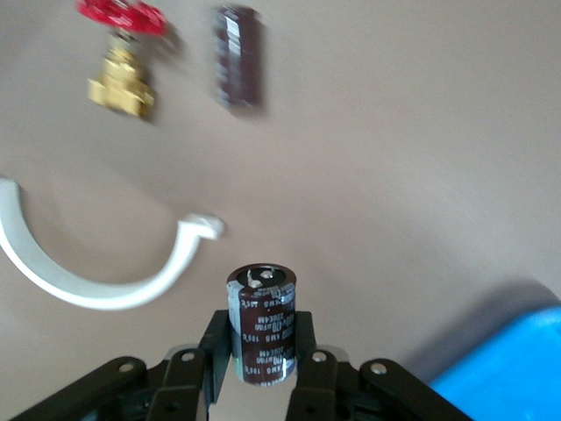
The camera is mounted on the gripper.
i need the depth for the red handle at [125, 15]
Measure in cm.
approximately 20.5 centimeters

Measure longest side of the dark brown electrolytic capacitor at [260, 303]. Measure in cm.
approximately 5.2 centimeters

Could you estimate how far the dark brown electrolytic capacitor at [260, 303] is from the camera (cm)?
approximately 13.5 centimeters

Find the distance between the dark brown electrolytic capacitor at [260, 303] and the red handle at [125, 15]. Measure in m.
approximately 0.192 meters

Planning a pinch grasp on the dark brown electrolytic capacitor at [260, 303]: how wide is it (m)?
approximately 0.027 meters

